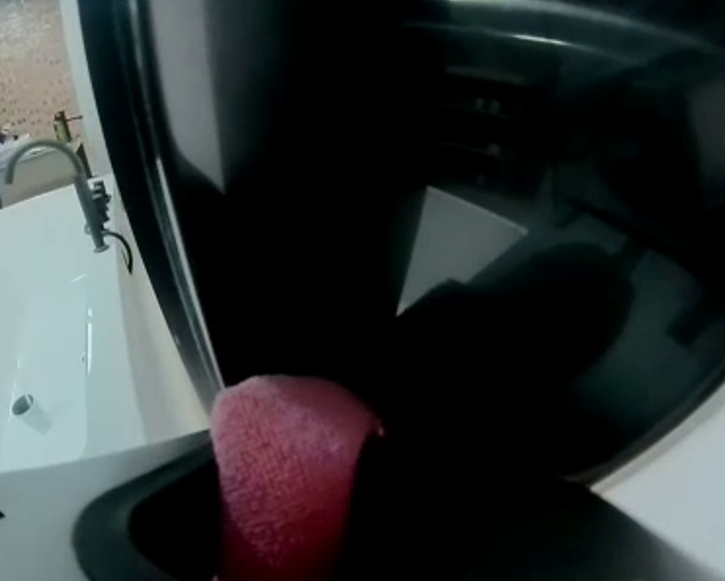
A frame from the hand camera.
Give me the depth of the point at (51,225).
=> ~74 cm.
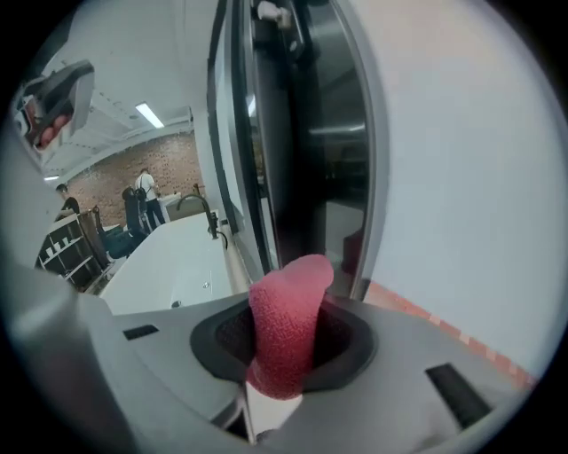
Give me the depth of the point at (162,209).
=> ~244 cm.
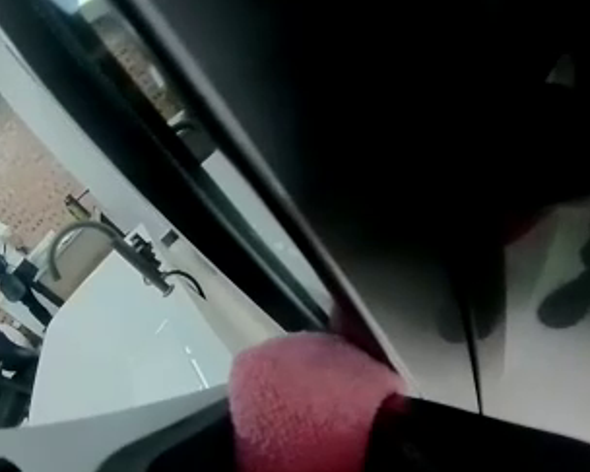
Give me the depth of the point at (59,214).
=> ~271 cm.
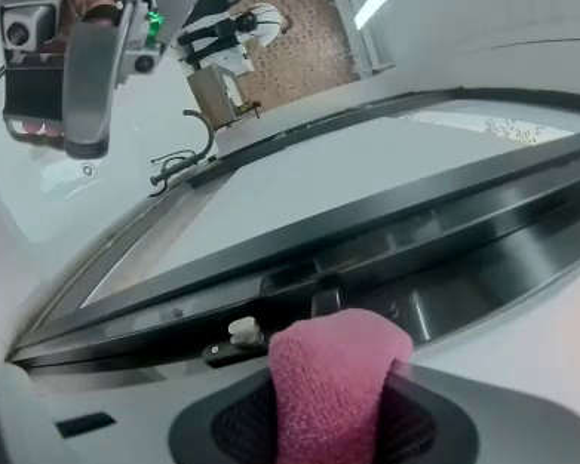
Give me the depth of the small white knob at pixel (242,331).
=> ~19 cm.
